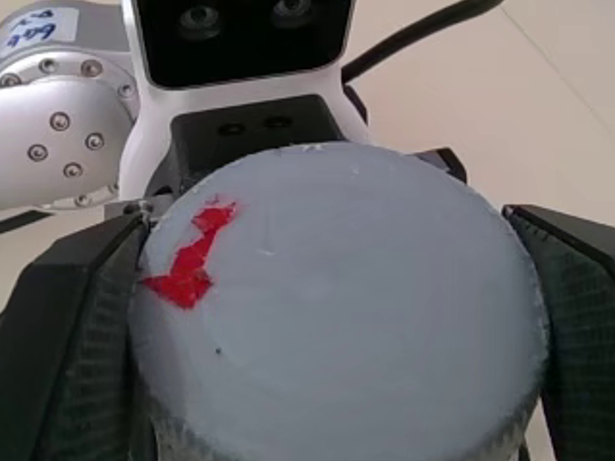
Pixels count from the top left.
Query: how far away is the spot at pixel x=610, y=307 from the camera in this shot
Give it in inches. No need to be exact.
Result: 3 inches
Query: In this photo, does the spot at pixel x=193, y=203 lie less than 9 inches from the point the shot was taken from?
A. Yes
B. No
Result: A
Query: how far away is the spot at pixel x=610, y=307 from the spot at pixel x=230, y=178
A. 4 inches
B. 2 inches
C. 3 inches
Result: B
